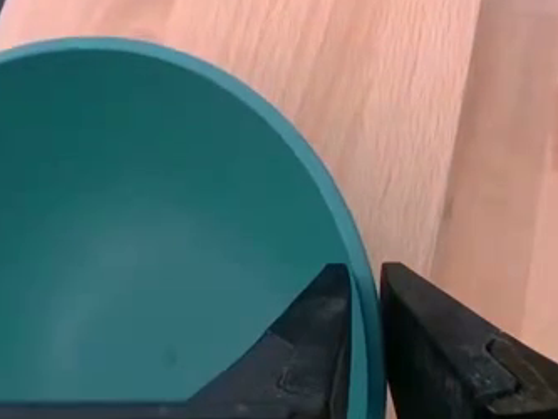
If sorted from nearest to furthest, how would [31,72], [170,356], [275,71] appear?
[31,72] → [170,356] → [275,71]

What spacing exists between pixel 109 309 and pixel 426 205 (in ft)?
0.328

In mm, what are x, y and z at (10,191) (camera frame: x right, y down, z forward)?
(-74, -5, 157)

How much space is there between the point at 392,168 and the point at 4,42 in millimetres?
174

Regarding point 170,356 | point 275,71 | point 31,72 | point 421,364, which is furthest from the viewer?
point 275,71

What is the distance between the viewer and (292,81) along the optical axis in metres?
0.189

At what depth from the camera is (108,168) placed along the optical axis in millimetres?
156

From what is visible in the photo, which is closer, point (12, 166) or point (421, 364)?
point (421, 364)

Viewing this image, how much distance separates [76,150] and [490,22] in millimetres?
272

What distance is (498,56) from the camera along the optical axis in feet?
1.043

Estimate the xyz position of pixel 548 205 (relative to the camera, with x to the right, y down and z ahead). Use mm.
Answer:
(151, -2, 292)

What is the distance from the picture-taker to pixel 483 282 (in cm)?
29.4

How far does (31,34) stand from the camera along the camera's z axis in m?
0.232

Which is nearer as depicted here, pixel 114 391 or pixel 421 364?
pixel 421 364

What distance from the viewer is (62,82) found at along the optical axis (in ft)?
0.455

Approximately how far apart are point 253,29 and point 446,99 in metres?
0.076

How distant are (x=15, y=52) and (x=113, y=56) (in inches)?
0.96

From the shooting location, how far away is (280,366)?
0.213 feet

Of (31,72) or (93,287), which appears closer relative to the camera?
(31,72)

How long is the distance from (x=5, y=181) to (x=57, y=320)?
0.142 feet

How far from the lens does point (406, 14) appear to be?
18.0 centimetres

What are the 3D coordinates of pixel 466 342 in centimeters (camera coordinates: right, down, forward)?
(2.5, 1.7, 6.9)

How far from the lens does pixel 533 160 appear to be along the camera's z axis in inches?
11.77
